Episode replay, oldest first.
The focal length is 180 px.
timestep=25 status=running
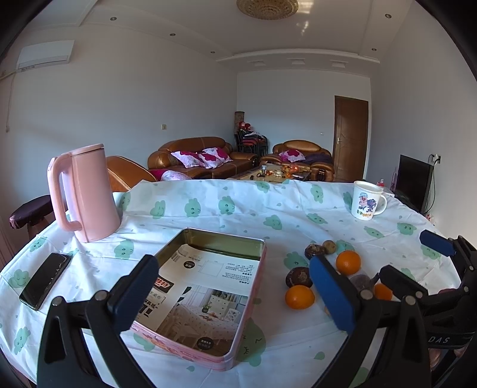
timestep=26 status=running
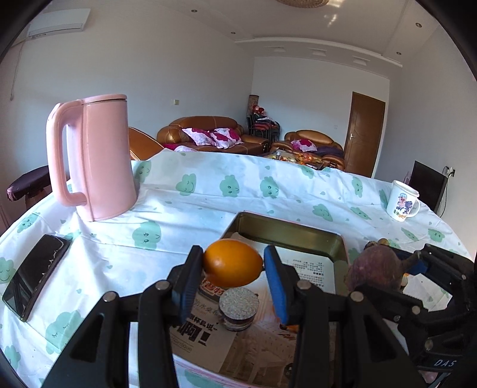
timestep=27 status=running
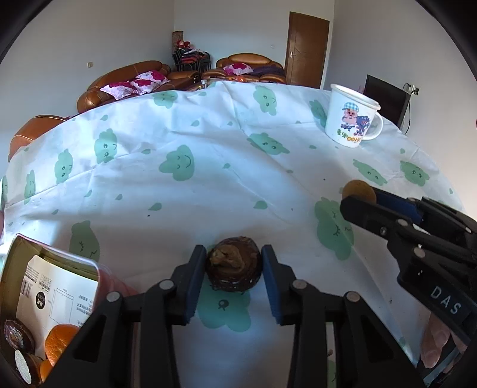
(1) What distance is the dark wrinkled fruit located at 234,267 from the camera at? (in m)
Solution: 0.11 m
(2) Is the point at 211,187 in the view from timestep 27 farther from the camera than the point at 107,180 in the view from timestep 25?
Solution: no
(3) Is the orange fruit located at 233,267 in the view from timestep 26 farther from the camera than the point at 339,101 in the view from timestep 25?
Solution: no
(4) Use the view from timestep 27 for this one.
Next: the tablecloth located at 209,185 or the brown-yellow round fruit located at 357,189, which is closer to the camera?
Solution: the brown-yellow round fruit
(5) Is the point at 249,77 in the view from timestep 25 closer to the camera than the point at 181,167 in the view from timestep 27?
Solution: no
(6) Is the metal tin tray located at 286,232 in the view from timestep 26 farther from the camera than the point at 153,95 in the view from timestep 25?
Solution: no
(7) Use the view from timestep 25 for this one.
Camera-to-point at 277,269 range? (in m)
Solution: 0.29 m
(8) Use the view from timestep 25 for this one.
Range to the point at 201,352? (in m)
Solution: 0.12 m
